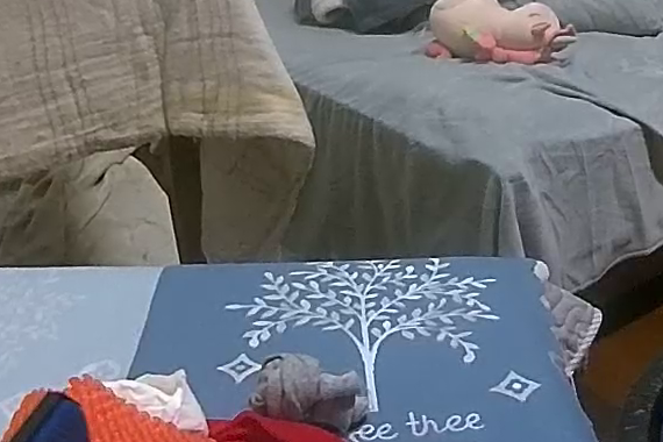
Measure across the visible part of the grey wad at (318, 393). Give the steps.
Actual size ≈ 7.1 cm
Endpoints: (256, 377), (367, 406)
Size in pixels = √((367 − 256)² + (406 − 377)²) = 115 px
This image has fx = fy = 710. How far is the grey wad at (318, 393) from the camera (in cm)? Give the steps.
Depth = focal length × actual size ÷ size in pixels = 710 × 7.1 ÷ 115 = 43.8 cm
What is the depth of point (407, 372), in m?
0.481
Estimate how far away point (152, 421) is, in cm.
35.0
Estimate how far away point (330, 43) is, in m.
1.655
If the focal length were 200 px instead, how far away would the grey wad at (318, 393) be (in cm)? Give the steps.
Depth = focal length × actual size ÷ size in pixels = 200 × 7.1 ÷ 115 = 12.3 cm
